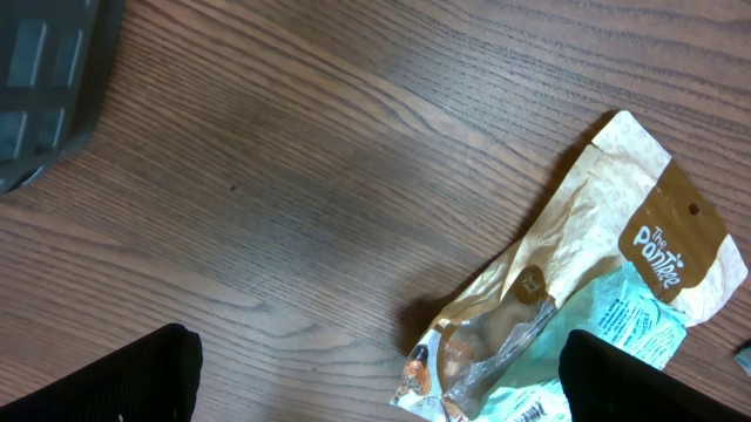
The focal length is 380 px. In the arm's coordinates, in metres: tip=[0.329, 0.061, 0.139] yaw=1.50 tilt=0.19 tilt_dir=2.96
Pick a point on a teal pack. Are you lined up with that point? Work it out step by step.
Teal pack: pixel (614, 310)
Going straight down, the gripper lands at: (370, 204)
Error right in the image ≈ 0.128 m
Error up in the image ≈ -0.043 m
Image right, in the arm's axes = (cos(yaw), sin(yaw)) = (cos(1.50), sin(1.50)) = (0.071, 0.997)
Image up, in the arm's axes = (-sin(yaw), cos(yaw)) = (-0.997, 0.071)
Move = error right × image right + error up × image up = 0.128 × (0.071, 0.997) + (-0.043) × (-0.997, 0.071) = (0.052, 0.125) m
Goal = tip + move = (0.329, 0.061) + (0.052, 0.125) = (0.381, 0.186) m
Length of the move = √(0.052² + 0.125²) = 0.135 m
Lined up (within 0.02 m)? 0.135 ≥ 0.02, so no
